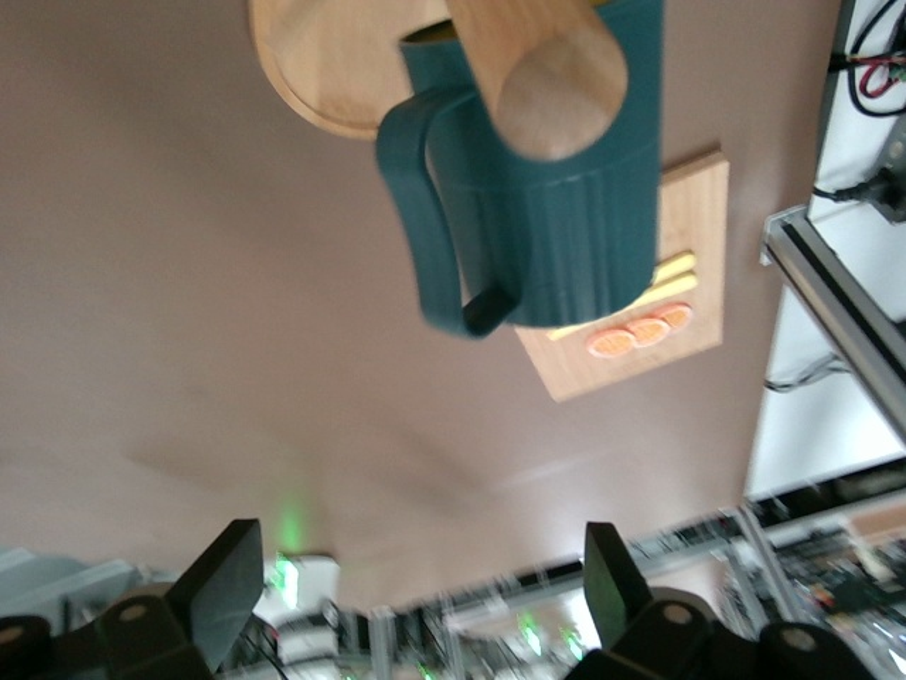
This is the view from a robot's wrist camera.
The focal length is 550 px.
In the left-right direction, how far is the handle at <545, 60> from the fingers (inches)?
Probably 1.0 in right.
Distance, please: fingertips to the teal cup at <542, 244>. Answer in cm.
I estimate 9.8 cm.
